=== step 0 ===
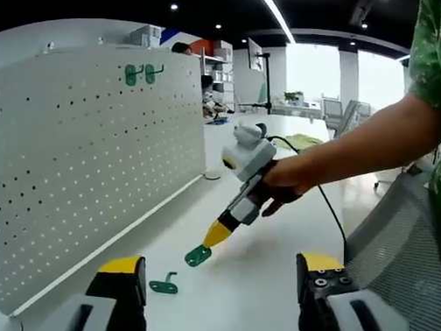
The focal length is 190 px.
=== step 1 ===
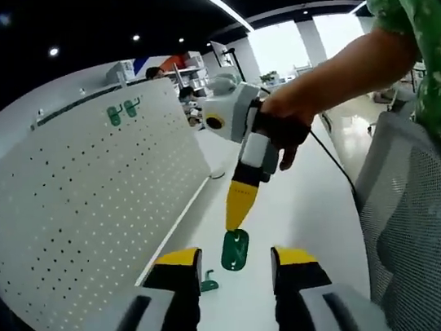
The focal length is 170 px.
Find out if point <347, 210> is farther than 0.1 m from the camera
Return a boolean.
true
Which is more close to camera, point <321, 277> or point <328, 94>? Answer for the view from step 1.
point <321, 277>
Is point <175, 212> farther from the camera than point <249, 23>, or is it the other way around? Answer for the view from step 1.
point <249, 23>
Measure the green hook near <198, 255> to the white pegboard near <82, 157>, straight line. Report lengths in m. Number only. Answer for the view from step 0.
0.246
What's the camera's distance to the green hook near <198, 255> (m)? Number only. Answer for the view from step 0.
0.244
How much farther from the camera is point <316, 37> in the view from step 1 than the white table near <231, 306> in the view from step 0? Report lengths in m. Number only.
3.396
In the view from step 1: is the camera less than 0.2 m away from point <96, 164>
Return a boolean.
false
